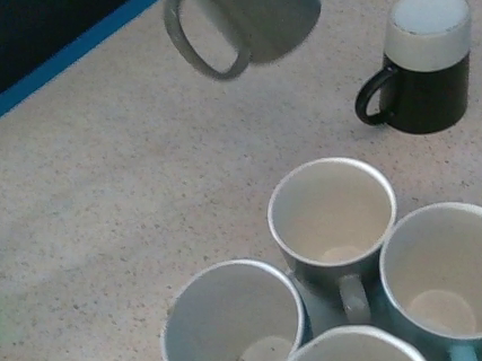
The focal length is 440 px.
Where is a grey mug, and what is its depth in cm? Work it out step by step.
Position in the image: (242, 6)
Edge pixels: (163, 18), (317, 18)
Span in pixels = 317 - 163 = 154 px
Physical span ≈ 10.9 cm
Depth = focal length * physical span / span in pixels = 440 * 10.9 / 154 = 31.1 cm
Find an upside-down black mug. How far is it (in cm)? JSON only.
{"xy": [428, 62], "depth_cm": 37.0}
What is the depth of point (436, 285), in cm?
32.1
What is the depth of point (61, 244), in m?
0.433
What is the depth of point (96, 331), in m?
0.375
